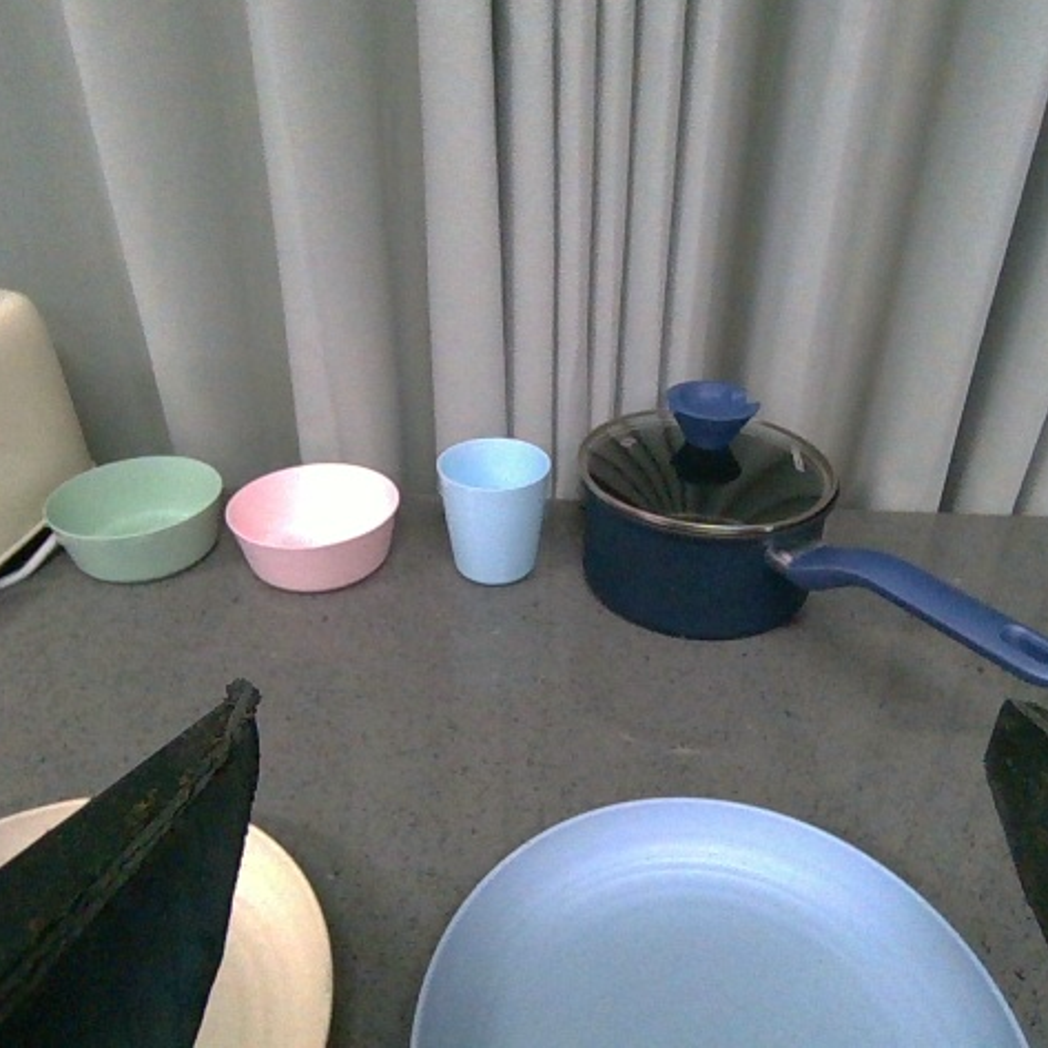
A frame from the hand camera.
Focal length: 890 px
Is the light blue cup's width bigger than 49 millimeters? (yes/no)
Yes.
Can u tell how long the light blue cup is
Around 104 millimeters, longest side.
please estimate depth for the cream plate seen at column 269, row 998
Looks like 331 millimeters.
